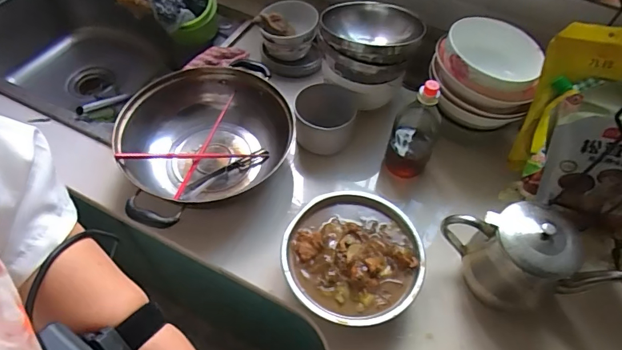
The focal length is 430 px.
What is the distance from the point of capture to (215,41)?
0.919 metres

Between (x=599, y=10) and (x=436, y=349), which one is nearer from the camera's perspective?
(x=436, y=349)

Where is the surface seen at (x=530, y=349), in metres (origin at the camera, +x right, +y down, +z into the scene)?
(0.295, 0.233, 0.573)

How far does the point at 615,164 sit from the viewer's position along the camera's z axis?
523mm

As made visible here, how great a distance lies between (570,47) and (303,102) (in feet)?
1.433

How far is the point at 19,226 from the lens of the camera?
295 mm

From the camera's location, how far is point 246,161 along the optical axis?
71.2 cm

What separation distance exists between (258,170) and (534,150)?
44.2 cm

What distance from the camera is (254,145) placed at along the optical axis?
0.761 meters

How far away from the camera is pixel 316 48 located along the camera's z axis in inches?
35.63

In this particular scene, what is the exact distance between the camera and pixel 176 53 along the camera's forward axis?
105.5 centimetres

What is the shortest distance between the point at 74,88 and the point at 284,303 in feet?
2.626

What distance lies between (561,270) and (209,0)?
754mm

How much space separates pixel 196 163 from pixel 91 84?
21.82 inches

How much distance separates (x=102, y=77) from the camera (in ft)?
3.439

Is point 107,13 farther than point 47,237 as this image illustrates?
Yes

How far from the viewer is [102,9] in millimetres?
1029

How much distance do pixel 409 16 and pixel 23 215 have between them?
2.119 ft

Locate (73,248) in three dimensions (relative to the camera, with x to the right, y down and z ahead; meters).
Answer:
(-0.175, 0.054, 0.319)

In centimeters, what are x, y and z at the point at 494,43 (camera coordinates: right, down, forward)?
(29.7, -21.4, 68.2)

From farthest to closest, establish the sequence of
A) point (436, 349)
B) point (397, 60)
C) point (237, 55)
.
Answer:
point (237, 55)
point (397, 60)
point (436, 349)

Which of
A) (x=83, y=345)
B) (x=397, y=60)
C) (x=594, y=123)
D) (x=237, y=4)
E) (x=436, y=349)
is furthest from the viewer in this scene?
(x=237, y=4)

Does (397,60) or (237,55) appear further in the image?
(237,55)
